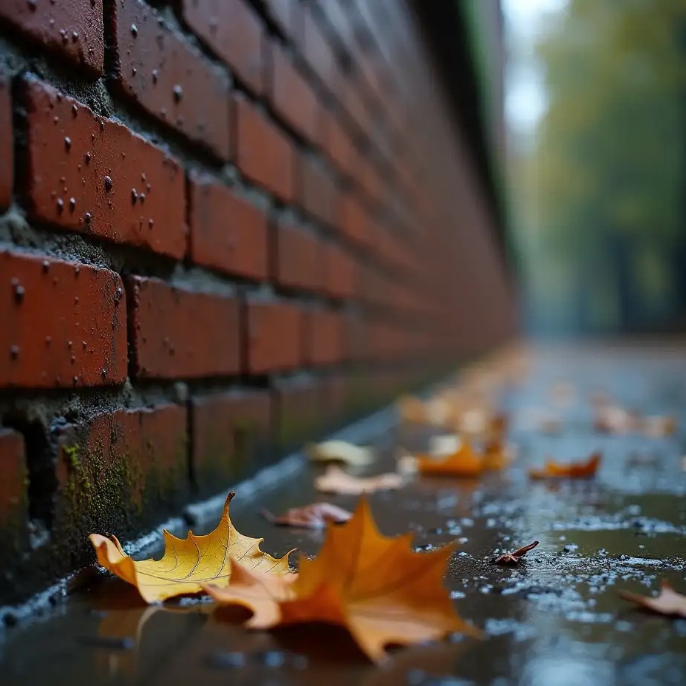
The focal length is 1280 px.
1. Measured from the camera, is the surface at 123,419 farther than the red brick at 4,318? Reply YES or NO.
YES.
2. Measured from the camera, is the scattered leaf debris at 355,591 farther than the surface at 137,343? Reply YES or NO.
NO.
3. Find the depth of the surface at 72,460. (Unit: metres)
0.726 m.
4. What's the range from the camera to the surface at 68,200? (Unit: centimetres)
71.7 cm.
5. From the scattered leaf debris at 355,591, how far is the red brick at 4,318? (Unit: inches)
8.8 in.
